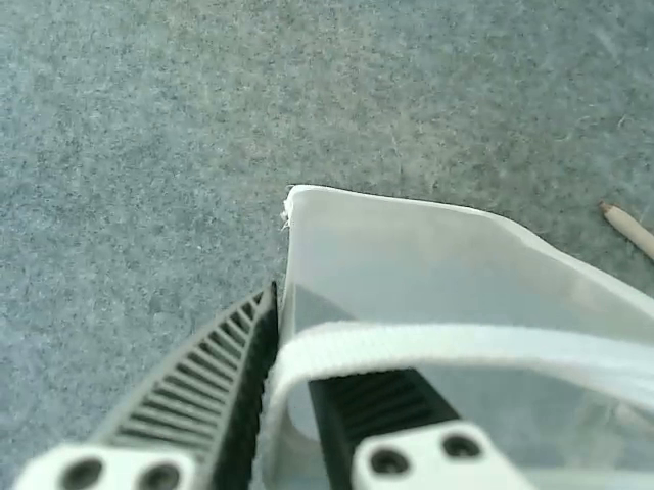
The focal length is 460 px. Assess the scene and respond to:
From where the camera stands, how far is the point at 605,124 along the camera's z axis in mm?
276

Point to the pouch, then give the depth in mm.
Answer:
[429, 265], 255 mm

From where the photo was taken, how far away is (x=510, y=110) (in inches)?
10.95

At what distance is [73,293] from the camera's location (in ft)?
0.862

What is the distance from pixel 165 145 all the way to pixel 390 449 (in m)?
0.244

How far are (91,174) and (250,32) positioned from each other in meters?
0.128

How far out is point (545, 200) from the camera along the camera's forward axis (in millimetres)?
272

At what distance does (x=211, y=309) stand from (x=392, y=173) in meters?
0.133

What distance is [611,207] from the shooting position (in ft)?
0.882

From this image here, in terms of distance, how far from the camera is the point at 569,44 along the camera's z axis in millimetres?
282

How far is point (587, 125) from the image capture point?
0.276 meters

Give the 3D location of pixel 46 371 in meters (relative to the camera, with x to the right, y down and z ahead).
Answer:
(-0.156, 0.069, 0.258)

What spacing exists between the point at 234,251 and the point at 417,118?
13.5 centimetres

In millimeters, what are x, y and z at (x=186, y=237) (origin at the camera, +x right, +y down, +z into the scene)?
(-81, -6, 268)

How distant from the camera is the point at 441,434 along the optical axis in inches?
2.99
